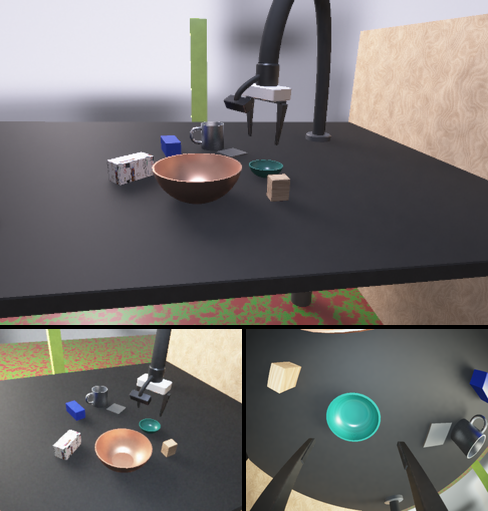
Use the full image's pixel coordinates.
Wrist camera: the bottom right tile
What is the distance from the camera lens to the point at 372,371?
15.4 centimetres

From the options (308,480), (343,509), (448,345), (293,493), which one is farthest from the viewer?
(343,509)

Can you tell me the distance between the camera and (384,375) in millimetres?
157

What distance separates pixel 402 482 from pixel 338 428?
1.011ft

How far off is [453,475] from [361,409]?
22.76 inches

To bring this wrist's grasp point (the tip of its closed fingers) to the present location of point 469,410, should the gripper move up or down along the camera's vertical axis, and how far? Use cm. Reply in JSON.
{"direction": "up", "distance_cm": 4.7}

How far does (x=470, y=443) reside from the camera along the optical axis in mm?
151

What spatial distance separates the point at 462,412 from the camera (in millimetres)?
191

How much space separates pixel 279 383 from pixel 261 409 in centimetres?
15.9

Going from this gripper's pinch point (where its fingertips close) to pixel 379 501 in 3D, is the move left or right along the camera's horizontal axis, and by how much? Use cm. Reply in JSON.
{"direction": "right", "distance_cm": 7.5}

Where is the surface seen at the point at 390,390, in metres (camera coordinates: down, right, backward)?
(-0.049, 0.038, -0.169)

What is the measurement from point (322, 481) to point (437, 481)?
0.49 meters

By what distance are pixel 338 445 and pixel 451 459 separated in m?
0.39

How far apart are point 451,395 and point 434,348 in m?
0.10

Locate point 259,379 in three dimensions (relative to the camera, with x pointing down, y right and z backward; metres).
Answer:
(-0.092, -0.244, -0.137)

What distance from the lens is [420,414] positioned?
7.52 inches

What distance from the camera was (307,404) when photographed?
17.5cm

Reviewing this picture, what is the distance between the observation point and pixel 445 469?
0.31 meters

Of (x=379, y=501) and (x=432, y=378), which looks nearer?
(x=432, y=378)

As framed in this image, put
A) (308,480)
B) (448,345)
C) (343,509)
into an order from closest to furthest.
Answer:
(448,345)
(308,480)
(343,509)

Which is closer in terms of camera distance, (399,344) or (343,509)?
(399,344)

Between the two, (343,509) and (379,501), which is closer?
(379,501)

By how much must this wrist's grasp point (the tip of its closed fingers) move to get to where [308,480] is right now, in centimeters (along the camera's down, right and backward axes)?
(20.1, -20.3, -20.4)

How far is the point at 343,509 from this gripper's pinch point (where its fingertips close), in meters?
0.64

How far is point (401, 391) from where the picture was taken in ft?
0.56

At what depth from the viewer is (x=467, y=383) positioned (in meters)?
0.16

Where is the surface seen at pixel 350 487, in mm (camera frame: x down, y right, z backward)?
(240, -58, -320)
